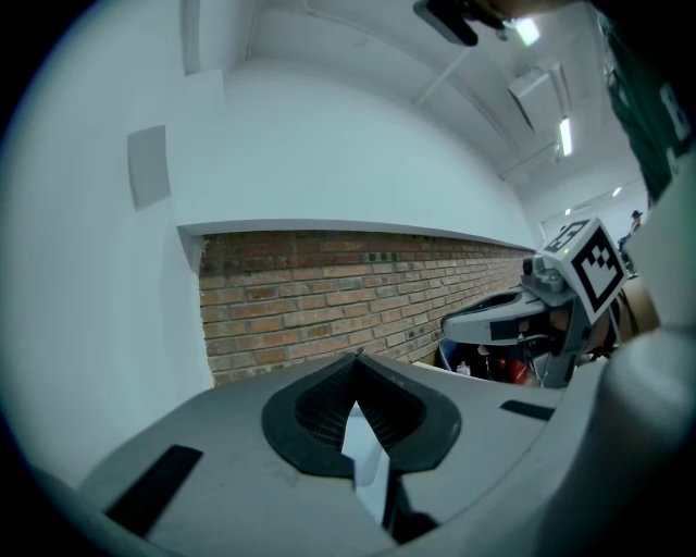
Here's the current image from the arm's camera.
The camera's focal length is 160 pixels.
Determine whether the spot at (352, 234) is positioned farther from the camera than the brick wall @ (315, 299). (yes/no) yes
The spot at (356, 248) or the spot at (323, 174): which one is farther away from the camera? spot at (356, 248)
Under 100 cm from the camera, the spot at (318, 302)? (yes/no) yes
does the spot at (369, 251) sit closer to the lens than the spot at (480, 155) does
(yes/no) yes
Is the gap between the camera and the spot at (318, 249) smaller than 100 cm? (yes/no) yes
Compute the norm of the vector from the brick wall @ (315, 299) to the spot at (352, 234). (Unit: centimetres) No need to be exact. 35
